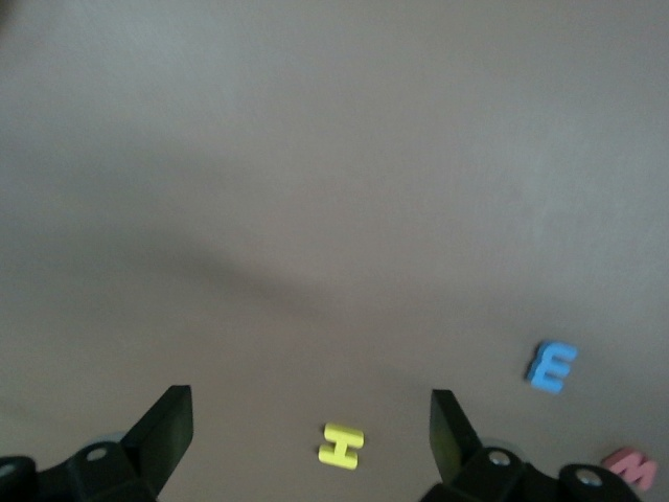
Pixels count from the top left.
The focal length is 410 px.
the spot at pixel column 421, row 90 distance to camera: 27.6 cm
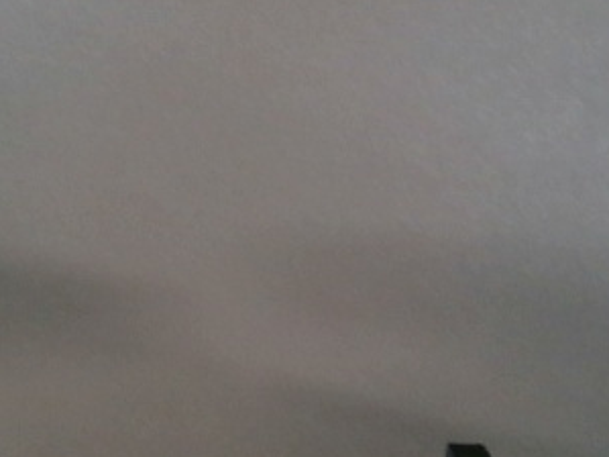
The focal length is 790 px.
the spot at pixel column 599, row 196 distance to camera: 31.1 cm
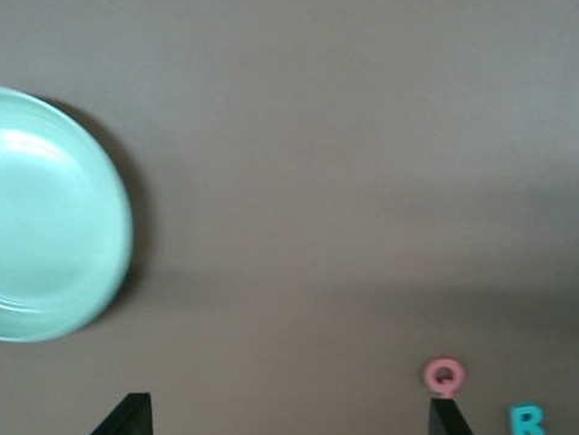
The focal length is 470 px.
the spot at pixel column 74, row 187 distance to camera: 38.8 cm
